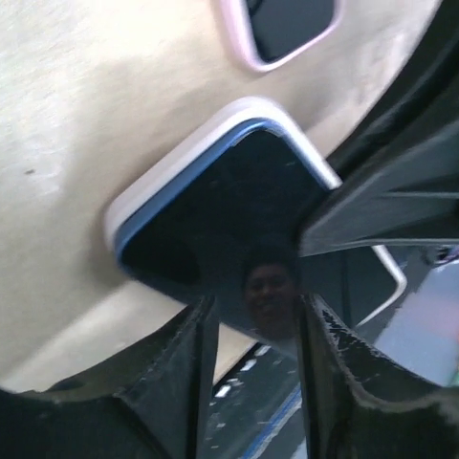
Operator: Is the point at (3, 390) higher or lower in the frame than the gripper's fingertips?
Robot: lower
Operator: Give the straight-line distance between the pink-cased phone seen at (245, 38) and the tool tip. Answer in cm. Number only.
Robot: 10.3
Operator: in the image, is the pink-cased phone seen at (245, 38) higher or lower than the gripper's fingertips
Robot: higher
